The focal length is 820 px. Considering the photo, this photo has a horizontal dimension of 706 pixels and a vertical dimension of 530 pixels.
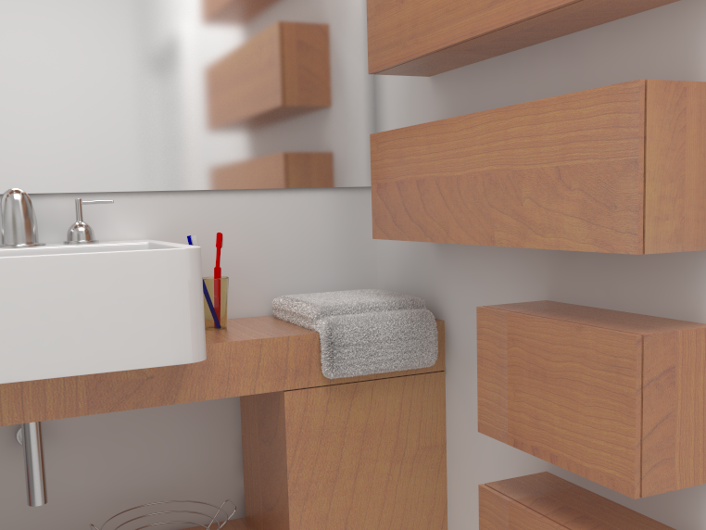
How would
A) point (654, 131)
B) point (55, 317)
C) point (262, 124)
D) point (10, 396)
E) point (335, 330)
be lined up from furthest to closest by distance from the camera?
point (262, 124), point (335, 330), point (10, 396), point (55, 317), point (654, 131)

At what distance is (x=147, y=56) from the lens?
201 centimetres

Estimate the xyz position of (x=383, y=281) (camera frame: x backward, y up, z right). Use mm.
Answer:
(-2283, -45, 84)

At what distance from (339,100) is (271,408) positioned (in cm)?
85

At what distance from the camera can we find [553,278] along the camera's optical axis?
5.27 feet

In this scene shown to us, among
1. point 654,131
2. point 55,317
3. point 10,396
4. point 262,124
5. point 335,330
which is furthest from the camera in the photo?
point 262,124

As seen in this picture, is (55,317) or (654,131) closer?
(654,131)

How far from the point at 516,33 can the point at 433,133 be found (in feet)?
0.86

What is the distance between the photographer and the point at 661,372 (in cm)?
121

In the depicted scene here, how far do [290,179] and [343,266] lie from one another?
0.92 ft

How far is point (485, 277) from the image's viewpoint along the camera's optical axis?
1819 mm

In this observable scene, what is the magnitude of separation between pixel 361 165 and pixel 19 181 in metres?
0.87

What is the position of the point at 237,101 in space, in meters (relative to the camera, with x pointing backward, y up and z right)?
(-2.11, 0.42, -0.29)

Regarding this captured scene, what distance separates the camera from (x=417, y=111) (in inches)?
81.0

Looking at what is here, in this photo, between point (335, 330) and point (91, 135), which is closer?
point (335, 330)

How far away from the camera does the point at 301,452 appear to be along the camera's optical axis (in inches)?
72.9

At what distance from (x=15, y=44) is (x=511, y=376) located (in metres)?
1.33

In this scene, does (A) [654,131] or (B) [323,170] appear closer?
(A) [654,131]

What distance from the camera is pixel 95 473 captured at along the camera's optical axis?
6.61 ft

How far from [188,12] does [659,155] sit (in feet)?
4.23

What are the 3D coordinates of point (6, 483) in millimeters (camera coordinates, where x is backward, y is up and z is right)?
(-1928, -519, -824)

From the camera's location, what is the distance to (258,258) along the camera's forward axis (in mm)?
2162

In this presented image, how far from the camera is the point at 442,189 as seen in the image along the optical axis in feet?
5.42
